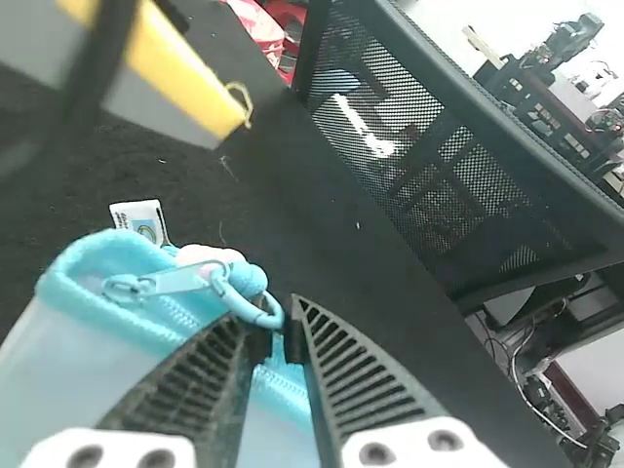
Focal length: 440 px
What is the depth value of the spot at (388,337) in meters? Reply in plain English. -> Seen from the camera, the spot at (388,337) lies at a depth of 0.419m.
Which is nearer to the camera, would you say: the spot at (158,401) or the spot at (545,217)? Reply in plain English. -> Of the spot at (158,401) and the spot at (545,217), the camera is closer to the spot at (158,401).
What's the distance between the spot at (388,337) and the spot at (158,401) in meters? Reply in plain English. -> Straight-line distance, the spot at (388,337) to the spot at (158,401): 0.352m.
